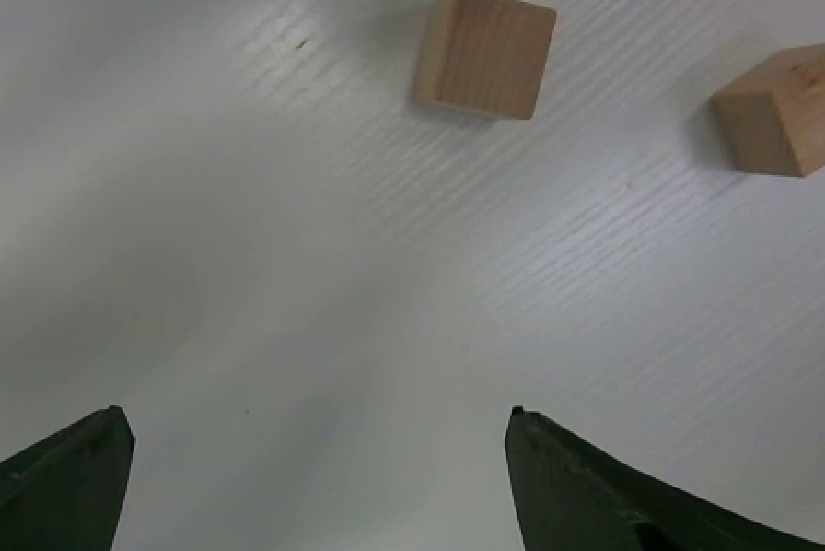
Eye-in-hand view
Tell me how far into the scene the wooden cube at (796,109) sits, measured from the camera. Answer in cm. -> around 21.2 centimeters
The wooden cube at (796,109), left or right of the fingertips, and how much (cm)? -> right 14.1 centimeters
